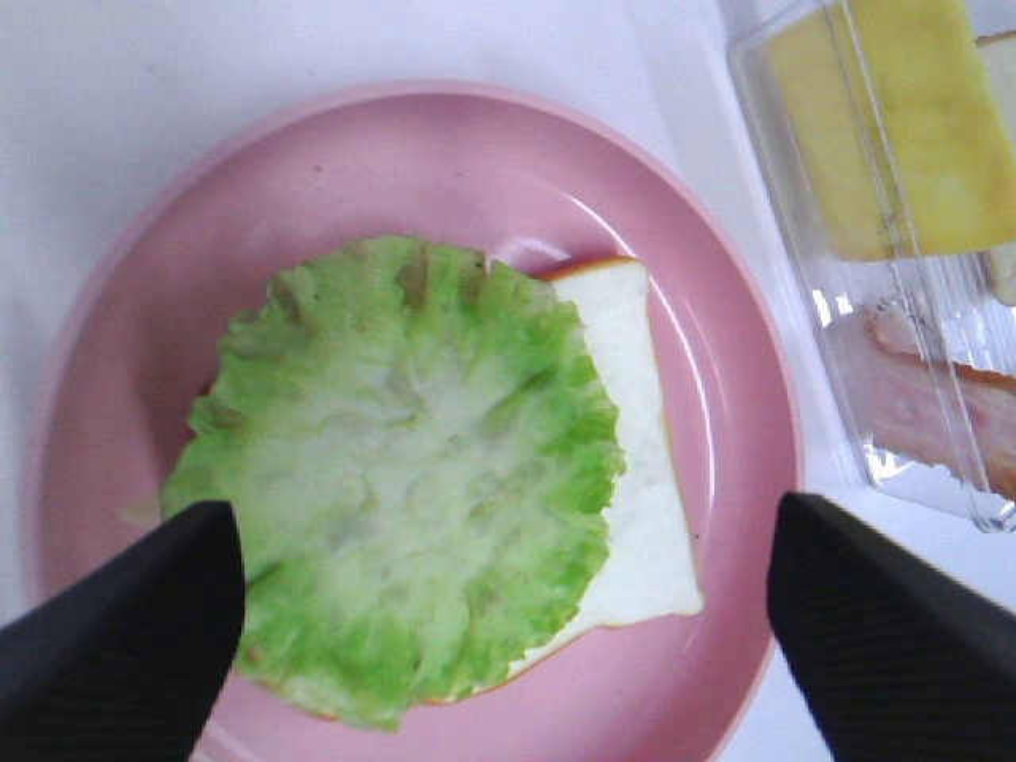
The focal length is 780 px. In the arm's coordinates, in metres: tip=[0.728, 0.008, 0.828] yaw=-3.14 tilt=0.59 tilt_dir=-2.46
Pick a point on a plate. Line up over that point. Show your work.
Plate: at (505, 173)
Where the gripper would land: (355, 477)
Error right in the picture ≈ 0.047 m
Error up in the picture ≈ 0.080 m
Picture right, in the arm's axes = (cos(yaw), sin(yaw)) = (cos(-3.14), sin(-3.14)) = (-1.000, -0.002)
Picture up, in the arm's axes = (-sin(yaw), cos(yaw)) = (0.002, -1.000)
Move = error right × picture right + error up × picture up = 0.047 × (-1.000, -0.002) + 0.080 × (0.002, -1.000) = (-0.047, -0.080) m
Goal = tip + move = (0.728, 0.008) + (-0.047, -0.080) = (0.681, -0.072) m
Distance to move = √((-0.047)² + (-0.080)²) = 0.093 m
Lined up before the move (within 0.02 m)? 0.093 ≥ 0.02, so no
